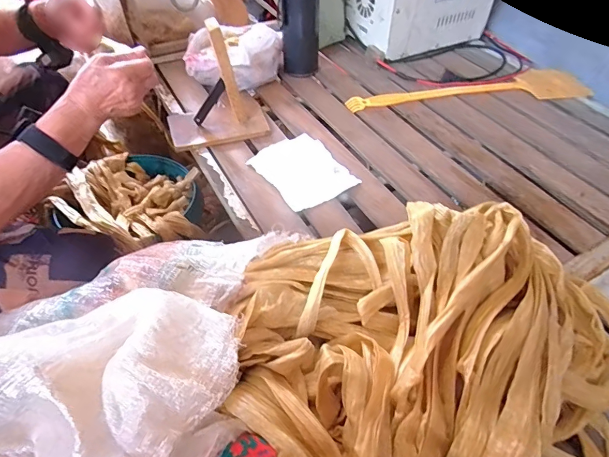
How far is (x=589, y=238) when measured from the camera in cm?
53.9

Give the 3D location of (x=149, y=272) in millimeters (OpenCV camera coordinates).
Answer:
(-169, 48, 420)

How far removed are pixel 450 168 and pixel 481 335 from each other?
377mm

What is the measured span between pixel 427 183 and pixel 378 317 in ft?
0.99

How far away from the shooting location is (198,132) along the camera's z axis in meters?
0.69

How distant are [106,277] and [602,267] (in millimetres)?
619

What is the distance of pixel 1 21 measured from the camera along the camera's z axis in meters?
0.67

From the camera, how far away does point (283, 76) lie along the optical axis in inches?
33.25

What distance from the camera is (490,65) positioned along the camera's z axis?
873 mm

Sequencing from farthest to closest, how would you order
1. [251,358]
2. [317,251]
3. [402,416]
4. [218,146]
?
1. [218,146]
2. [317,251]
3. [251,358]
4. [402,416]

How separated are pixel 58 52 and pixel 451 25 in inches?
31.83

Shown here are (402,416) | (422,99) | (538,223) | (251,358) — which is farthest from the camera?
(422,99)

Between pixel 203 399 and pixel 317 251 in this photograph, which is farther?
pixel 317 251

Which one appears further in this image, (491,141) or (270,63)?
(270,63)

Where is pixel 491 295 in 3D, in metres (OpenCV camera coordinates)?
(0.190, 0.068, 0.383)

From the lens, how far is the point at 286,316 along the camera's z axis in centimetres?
40.4

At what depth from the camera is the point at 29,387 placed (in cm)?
30.8

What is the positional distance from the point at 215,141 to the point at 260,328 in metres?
0.40

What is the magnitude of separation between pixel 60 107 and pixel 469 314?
1.746 ft

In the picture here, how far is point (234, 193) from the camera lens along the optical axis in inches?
23.78

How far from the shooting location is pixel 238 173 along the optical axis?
0.64m

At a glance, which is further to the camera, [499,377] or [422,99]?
[422,99]

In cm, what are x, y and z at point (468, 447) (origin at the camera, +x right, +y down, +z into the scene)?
(13.2, 17.7, 30.3)
